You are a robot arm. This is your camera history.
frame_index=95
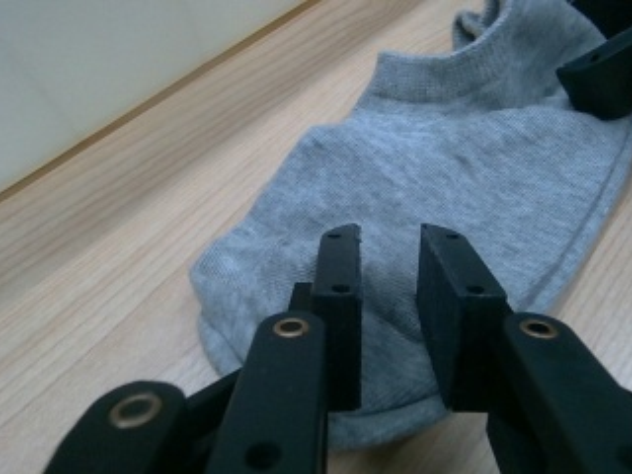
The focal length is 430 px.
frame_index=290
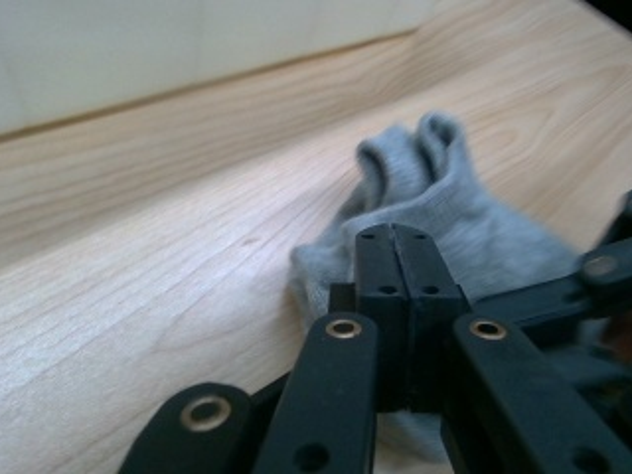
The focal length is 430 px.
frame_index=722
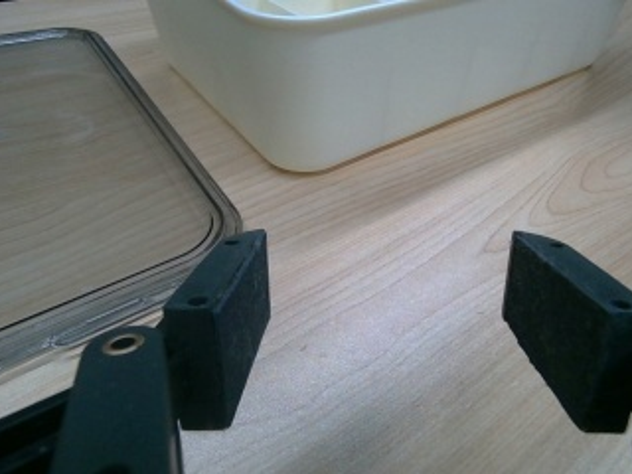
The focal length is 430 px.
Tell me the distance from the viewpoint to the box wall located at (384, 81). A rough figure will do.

Around 0.20 m

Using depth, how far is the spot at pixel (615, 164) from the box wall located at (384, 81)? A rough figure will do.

Around 0.14 m

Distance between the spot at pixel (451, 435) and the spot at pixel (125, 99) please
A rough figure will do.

Around 0.26 m

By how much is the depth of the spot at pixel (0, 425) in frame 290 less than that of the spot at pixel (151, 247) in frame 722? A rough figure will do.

0.09 m

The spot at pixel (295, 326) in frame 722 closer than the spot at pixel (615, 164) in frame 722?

Yes

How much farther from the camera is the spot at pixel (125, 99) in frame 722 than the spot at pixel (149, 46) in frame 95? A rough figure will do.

0.11 m

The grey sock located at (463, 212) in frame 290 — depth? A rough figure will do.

Around 0.11 m

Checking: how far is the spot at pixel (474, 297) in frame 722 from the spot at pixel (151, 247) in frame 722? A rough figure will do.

Around 0.13 m

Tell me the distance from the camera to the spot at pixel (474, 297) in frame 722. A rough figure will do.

Around 0.16 m

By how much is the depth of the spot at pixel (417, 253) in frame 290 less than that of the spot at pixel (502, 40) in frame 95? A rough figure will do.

0.03 m

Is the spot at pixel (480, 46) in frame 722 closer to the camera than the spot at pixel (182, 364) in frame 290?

No

